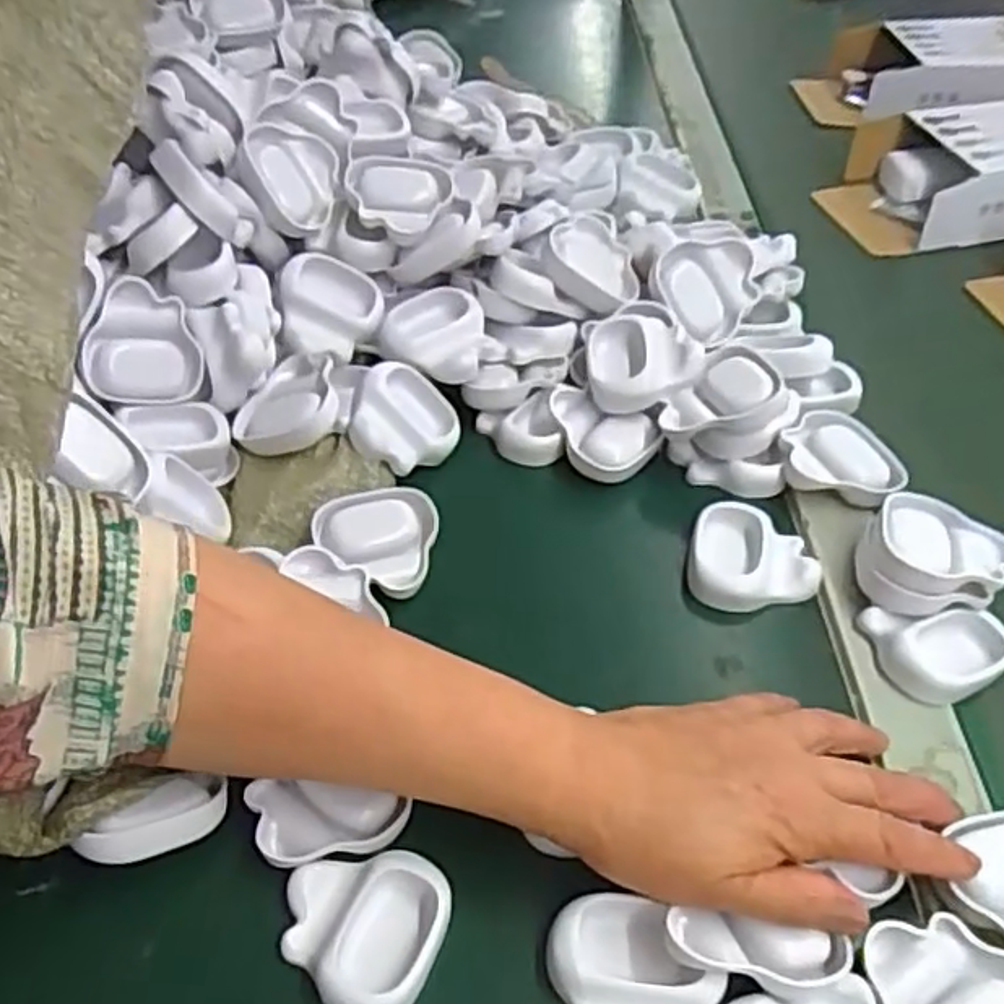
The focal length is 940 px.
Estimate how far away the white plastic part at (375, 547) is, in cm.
48.4
